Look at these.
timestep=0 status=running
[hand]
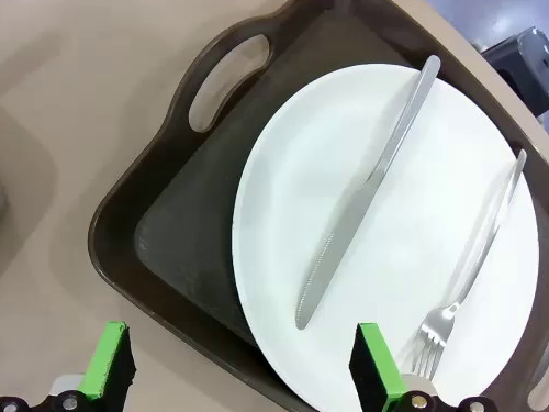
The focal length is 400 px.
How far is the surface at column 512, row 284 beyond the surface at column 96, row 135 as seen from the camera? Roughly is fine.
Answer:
Approx. 4 centimetres.
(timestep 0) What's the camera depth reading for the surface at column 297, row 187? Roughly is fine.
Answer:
Approx. 25 centimetres.
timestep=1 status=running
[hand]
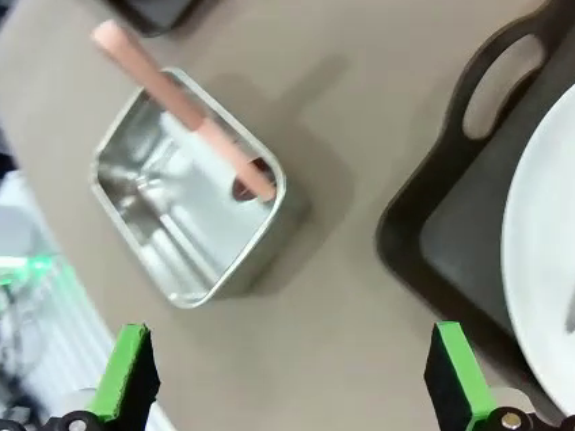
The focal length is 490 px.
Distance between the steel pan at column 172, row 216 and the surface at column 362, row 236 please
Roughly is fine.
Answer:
Approx. 18 centimetres.
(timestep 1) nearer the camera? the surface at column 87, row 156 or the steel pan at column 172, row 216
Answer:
The steel pan at column 172, row 216.
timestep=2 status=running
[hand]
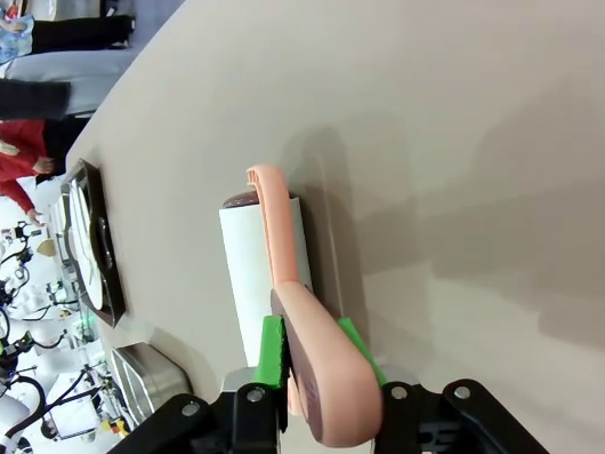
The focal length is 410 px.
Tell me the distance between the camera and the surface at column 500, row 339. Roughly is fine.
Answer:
Approx. 15 centimetres.
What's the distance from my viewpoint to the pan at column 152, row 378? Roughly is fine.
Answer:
Approx. 43 centimetres.
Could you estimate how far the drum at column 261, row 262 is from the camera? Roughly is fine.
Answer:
Approx. 20 centimetres.
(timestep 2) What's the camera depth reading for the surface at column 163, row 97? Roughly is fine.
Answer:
Approx. 37 centimetres.
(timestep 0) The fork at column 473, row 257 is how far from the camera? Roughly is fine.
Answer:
Approx. 27 centimetres.
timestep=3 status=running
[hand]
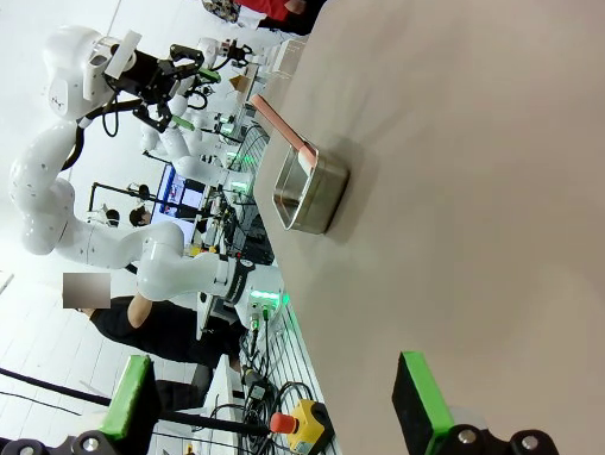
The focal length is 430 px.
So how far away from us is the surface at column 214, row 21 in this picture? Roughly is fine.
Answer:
Approx. 448 centimetres.
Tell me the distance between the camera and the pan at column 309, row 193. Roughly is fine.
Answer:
Approx. 59 centimetres.
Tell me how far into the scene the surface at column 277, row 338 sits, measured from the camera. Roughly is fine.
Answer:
Approx. 113 centimetres.
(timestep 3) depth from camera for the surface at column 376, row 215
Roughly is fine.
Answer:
Approx. 51 centimetres.
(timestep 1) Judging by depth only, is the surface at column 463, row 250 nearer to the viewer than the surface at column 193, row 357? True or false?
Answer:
True.
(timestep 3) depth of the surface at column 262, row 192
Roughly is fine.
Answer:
Approx. 112 centimetres.
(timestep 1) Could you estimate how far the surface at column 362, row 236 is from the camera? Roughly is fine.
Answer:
Approx. 34 centimetres.
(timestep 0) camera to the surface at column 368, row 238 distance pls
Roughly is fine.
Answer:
Approx. 26 centimetres.
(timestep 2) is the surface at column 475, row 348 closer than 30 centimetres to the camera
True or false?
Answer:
True.
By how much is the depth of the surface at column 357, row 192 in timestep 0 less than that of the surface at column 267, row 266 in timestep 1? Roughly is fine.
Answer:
12 centimetres.
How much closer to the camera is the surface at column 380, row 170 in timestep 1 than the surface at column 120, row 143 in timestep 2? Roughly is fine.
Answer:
16 centimetres.
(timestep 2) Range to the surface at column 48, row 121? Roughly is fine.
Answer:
Approx. 178 centimetres.
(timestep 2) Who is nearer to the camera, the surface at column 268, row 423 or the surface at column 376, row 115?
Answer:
The surface at column 268, row 423.
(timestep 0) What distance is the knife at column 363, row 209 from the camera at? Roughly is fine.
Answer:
Approx. 25 centimetres.
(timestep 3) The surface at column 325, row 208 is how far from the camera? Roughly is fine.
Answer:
Approx. 62 centimetres.
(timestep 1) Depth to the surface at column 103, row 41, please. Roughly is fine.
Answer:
Approx. 26 centimetres.
